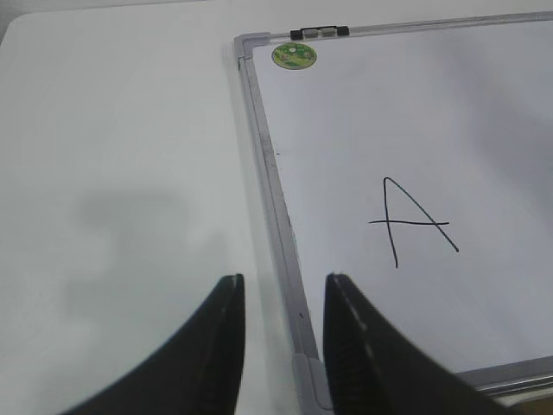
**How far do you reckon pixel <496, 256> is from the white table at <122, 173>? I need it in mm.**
357 mm

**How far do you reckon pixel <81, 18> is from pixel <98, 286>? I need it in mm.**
424 mm

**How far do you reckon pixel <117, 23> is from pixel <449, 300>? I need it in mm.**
541 mm

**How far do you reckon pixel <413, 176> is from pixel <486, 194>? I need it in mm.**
70 mm

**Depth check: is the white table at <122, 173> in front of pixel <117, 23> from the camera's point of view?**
yes

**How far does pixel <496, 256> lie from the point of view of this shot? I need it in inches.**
14.7 in

